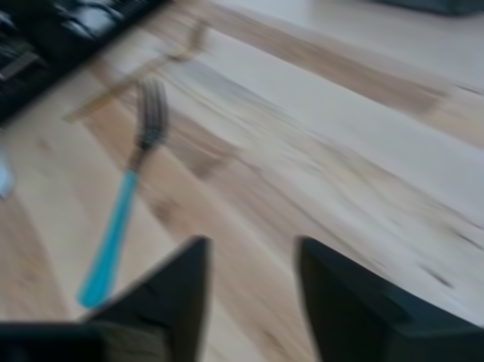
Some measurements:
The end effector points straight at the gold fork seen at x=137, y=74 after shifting 103 mm to the left and 36 mm up.
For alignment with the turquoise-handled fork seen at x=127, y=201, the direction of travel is left.
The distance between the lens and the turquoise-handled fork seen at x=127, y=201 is 289 mm.
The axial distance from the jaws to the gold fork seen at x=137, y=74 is 321 mm.
